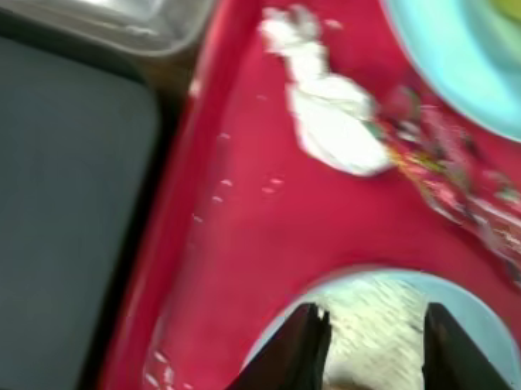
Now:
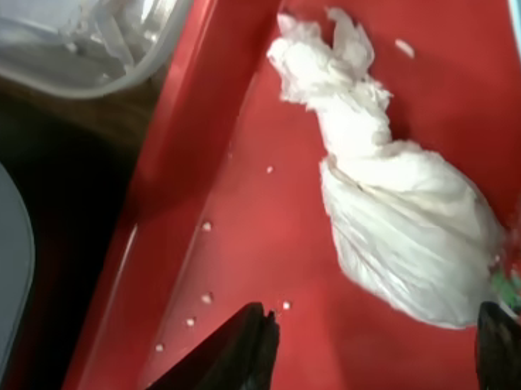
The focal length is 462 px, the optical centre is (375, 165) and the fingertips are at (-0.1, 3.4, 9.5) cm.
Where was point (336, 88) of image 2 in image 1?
[298, 44]
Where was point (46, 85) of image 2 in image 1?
[126, 50]
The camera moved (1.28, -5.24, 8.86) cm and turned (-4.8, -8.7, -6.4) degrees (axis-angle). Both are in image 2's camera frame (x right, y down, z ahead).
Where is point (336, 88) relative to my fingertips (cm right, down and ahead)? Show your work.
Match in image 1: (298, 44)
Lens distortion: small
With the camera's turn undone = (298, 44) rotated by (4.8, 8.7, 6.4) degrees = (384, -1)
Parallax in y = -1 - 88 = -89 px
Pixels from centre = -1 - 165 = -166 px
Depth = (focal length * move down - pixels from centre * move ahead) / parallax = (462 * (-5.24) - (-166) * 8.86) / (-89) = (-2420.88 - (-1470.76)) / (-89) = -950.12 / (-89) = 10.7 cm
Right of the camera = (x - centre x) * depth / focal length = (336 - 375) * 10.7 / 462 = -0.9 cm
Down from the camera = (y - centre y) * depth / focal length = (88 - 165) * 10.7 / 462 = -1.8 cm
From the fingertips = (right, down, depth) - fingertips = (-0.9, -1.8, 10.7) - (-0.1, 3.4, 9.5) = (-0.8, -5.2, 1.2) cm
Between the fingers? no
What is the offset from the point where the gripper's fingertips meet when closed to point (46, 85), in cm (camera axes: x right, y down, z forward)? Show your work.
Match in image 1: (126, 50)
Lens distortion: small
With the camera's turn undone = (126, 50) rotated by (4.8, 8.7, 6.4) degrees = (221, -6)
Parallax in x = 221 - 46 = 175 px
Pixels from centre = 221 - 375 = -154 px
Depth = (focal length * move right - pixels from centre * move ahead) / parallax = (462 * 1.28 - (-154) * 8.86) / 175 = (591.36 - (-1364.44)) / 175 = 1955.8 / 175 = 11.2 cm
Right of the camera = (x - centre x) * depth / focal length = (46 - 375) * 11.2 / 462 = -8.0 cm
Down from the camera = (y - centre y) * depth / focal length = (85 - 165) * 11.2 / 462 = -1.9 cm
From the fingertips = (right, down, depth) - fingertips = (-8.0, -1.9, 11.2) - (-0.1, 3.4, 9.5) = (-7.9, -5.3, 1.7) cm
Between the fingers? no
